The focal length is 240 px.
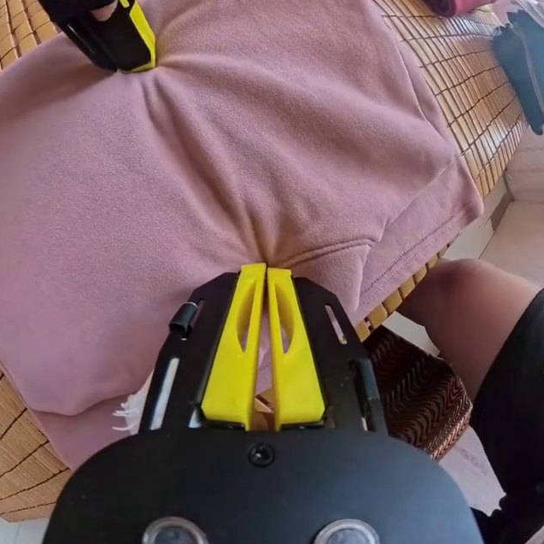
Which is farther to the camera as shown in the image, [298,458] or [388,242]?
[388,242]

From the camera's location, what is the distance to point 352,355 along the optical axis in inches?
3.02

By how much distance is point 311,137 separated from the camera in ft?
0.474

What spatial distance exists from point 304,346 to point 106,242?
139 mm

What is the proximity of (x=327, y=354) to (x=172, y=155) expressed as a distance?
14.4 cm

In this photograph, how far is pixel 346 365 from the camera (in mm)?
74

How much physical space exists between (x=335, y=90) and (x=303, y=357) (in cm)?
17.5

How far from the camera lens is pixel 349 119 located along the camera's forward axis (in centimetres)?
14.1

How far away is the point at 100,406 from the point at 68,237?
0.433ft

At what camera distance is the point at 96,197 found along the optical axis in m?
0.128

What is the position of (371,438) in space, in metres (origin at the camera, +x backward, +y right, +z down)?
(-0.048, 0.025, 0.042)

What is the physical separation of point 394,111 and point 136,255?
223 mm

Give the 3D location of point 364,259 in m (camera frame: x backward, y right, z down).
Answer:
(-0.158, 0.064, -0.009)

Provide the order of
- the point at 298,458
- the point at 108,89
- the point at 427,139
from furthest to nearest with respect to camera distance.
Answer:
1. the point at 427,139
2. the point at 108,89
3. the point at 298,458

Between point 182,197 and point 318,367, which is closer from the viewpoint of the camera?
point 318,367

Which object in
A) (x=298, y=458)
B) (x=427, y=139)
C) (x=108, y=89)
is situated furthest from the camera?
(x=427, y=139)

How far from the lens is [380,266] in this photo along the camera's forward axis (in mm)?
189

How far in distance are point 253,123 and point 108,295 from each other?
149mm

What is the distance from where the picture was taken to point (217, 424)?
0.060 meters

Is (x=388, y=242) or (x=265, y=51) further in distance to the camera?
(x=388, y=242)

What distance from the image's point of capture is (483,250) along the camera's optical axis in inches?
41.40

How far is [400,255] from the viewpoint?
19.2 cm

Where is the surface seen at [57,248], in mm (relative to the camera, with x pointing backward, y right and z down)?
(-124, -146, -15)
